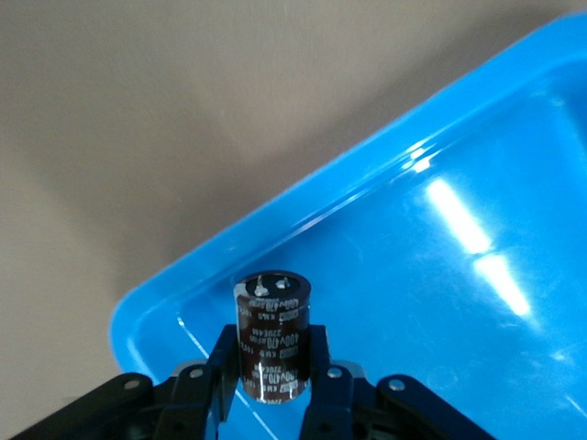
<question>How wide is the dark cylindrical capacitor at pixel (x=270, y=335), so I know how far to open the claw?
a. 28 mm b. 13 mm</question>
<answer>a</answer>
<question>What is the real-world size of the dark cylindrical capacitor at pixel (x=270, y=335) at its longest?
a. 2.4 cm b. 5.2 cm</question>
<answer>b</answer>
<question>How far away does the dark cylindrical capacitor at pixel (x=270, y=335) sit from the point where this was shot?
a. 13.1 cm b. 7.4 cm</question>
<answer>a</answer>
